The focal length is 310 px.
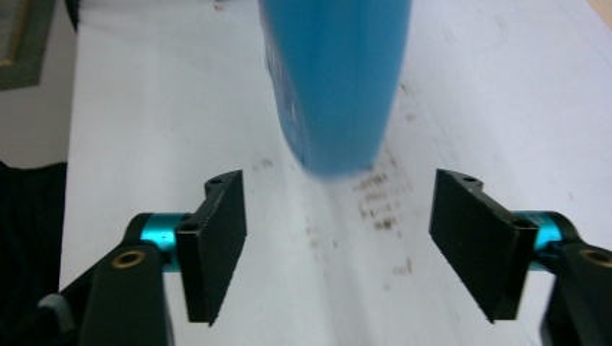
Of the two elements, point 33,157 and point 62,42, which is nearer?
point 33,157

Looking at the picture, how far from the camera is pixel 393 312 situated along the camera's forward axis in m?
0.207

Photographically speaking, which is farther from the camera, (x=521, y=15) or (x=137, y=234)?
(x=521, y=15)

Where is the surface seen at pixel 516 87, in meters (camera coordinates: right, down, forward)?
(0.185, -0.076, 0.271)

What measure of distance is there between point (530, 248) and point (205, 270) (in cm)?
7.2

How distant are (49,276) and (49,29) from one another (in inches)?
57.50

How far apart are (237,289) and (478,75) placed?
10.60 inches

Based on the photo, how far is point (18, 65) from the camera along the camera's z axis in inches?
49.37

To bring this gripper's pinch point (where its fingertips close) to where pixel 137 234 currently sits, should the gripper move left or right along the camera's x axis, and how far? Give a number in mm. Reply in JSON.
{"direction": "left", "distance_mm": 48}

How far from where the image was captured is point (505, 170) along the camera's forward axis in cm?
24.2

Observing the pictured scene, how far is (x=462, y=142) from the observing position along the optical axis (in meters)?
0.253

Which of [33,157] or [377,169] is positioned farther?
[33,157]

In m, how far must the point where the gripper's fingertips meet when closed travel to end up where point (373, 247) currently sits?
0.127

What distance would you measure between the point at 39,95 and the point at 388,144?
145.8 centimetres

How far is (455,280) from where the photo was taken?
21.3 cm

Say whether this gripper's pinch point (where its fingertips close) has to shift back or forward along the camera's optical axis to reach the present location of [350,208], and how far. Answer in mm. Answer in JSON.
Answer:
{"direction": "forward", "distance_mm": 123}

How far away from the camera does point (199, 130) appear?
0.880 ft

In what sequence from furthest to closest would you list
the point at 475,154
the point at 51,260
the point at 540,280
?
the point at 51,260 > the point at 475,154 > the point at 540,280

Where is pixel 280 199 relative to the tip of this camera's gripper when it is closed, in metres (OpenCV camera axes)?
(-0.027, 0.012, 0.128)

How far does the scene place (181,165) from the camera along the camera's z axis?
0.256 m

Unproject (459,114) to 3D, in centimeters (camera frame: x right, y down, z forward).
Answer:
(13.1, -5.0, 26.3)

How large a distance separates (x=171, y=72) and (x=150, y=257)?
27.3cm

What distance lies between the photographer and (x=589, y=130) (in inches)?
9.93

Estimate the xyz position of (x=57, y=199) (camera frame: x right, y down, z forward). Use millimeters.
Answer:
(-309, 32, 387)

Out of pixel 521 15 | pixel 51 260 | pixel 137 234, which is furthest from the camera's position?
pixel 51 260

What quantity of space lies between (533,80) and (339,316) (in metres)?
0.260

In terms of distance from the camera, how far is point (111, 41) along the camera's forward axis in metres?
0.313
